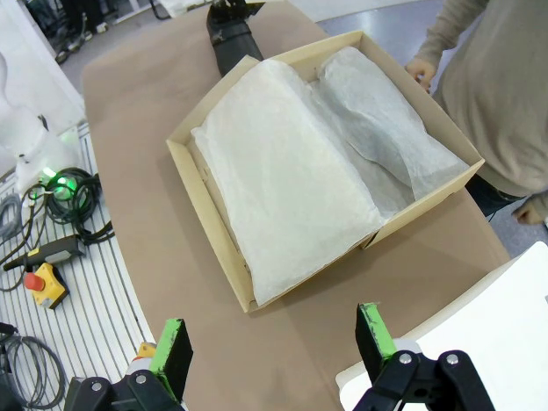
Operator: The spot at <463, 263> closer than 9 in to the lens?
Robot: No
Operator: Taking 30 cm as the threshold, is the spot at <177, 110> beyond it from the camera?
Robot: Yes
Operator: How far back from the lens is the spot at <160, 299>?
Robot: 49.5 cm
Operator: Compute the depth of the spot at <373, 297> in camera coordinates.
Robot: 43.1 cm
